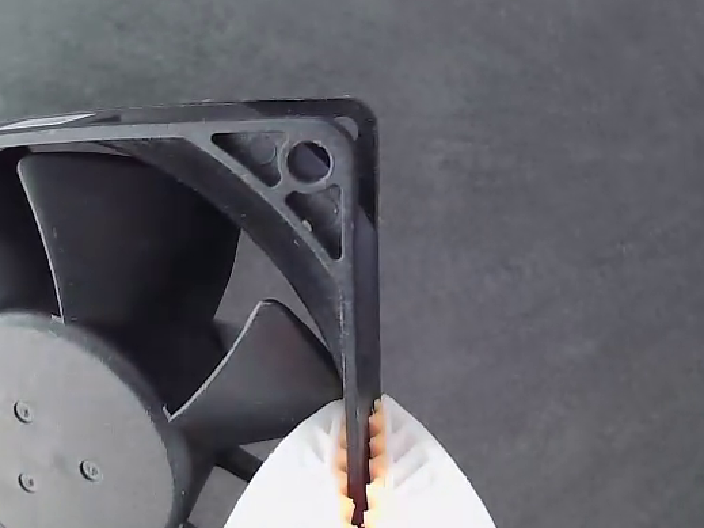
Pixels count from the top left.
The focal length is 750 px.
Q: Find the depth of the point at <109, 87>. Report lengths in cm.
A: About 35.0 cm from the camera.
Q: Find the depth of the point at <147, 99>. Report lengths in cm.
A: About 34.3 cm from the camera.
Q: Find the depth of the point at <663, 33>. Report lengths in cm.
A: About 27.8 cm from the camera.
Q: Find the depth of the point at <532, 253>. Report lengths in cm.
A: About 29.2 cm from the camera.
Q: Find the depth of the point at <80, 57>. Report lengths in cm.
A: About 35.7 cm from the camera.
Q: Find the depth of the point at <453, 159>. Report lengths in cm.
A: About 30.2 cm from the camera.
